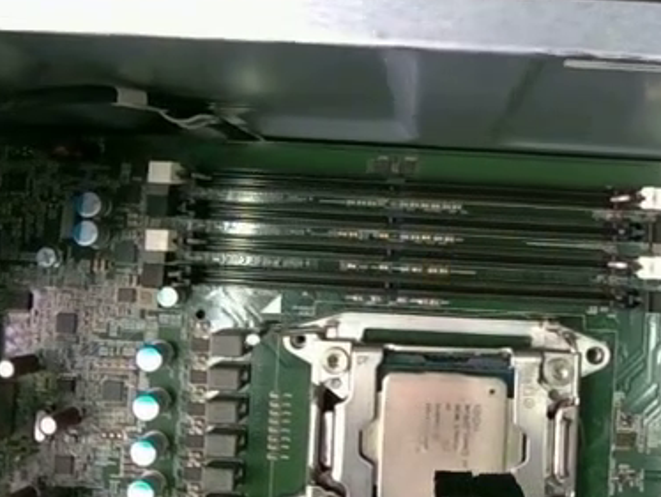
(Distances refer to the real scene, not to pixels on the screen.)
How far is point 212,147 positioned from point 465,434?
0.393 feet

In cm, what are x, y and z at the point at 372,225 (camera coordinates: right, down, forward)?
(1.4, -0.7, 22.3)

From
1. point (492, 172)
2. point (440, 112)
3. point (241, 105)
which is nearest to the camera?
point (440, 112)

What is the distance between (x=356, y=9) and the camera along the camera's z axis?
0.248ft

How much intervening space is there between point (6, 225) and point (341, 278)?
0.111m

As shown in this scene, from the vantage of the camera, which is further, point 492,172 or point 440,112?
point 492,172

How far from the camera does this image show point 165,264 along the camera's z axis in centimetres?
21.6

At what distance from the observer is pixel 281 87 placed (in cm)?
16.7

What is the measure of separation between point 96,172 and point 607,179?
0.539ft

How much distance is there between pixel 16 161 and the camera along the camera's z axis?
0.240 meters

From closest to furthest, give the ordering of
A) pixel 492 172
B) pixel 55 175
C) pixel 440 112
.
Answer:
pixel 440 112, pixel 492 172, pixel 55 175

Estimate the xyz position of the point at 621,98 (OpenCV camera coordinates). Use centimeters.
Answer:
(6.1, -3.1, 13.8)

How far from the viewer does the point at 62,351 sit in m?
0.238

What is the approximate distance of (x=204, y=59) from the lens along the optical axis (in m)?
0.148

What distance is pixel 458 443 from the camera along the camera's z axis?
214 millimetres

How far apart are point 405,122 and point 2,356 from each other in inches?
5.98

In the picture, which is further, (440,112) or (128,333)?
(128,333)

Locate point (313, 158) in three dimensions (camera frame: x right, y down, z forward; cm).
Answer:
(-0.5, -2.9, 22.6)

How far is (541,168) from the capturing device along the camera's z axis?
21.5 cm

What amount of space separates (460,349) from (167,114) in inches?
4.40

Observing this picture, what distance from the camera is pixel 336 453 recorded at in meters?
0.219

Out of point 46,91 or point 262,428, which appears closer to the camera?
point 46,91

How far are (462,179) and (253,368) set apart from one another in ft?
0.294
